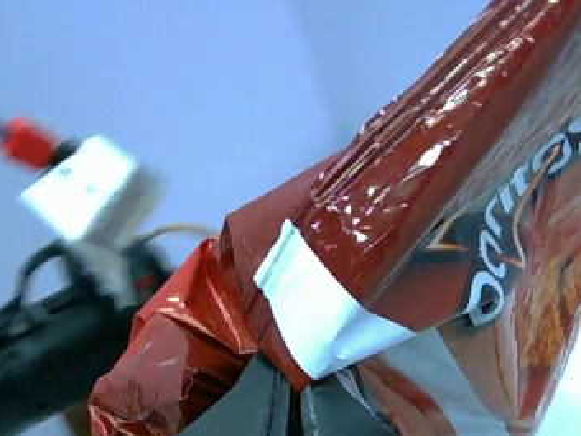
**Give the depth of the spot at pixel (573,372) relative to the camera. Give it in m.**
0.644 meters

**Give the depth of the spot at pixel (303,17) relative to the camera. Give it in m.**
0.843 meters

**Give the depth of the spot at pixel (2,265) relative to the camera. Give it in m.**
0.704 meters

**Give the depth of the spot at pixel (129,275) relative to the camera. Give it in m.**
0.322 meters

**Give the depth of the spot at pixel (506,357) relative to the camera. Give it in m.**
0.149 meters

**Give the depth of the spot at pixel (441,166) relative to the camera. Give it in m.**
0.107 meters

